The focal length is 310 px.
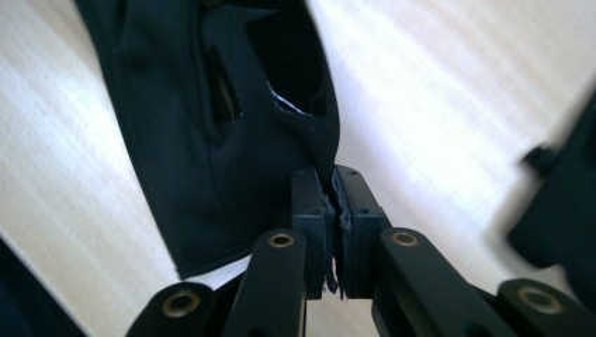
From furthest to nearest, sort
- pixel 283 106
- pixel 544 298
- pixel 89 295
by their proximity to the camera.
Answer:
pixel 89 295, pixel 283 106, pixel 544 298

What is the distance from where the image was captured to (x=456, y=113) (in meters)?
0.157

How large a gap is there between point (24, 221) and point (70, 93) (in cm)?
6.5

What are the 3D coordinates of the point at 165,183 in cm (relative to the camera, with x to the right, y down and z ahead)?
(-5.5, 0.6, 12.6)

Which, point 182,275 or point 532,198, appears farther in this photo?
point 532,198

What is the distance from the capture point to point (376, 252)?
7.2cm

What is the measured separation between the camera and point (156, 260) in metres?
0.142

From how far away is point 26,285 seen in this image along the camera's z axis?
14.5 centimetres

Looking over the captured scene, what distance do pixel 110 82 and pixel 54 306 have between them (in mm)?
110

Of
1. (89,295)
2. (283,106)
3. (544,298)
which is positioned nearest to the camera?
(544,298)

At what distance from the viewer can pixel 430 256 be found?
0.208 ft

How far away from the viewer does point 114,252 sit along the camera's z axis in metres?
0.143

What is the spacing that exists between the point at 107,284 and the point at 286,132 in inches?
4.37

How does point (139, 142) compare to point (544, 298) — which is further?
point (139, 142)

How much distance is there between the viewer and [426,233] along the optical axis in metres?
0.150

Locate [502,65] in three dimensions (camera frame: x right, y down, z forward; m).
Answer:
(0.109, -0.055, 0.160)

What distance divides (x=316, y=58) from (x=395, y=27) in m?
0.063

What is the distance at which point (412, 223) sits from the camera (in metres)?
0.150

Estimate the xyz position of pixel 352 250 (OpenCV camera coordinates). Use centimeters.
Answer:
(1.4, 2.0, 7.6)

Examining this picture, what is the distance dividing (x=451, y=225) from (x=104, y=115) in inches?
7.10

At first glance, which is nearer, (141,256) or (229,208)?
(229,208)

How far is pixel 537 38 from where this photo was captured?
0.534 ft

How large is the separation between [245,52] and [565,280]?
183 mm
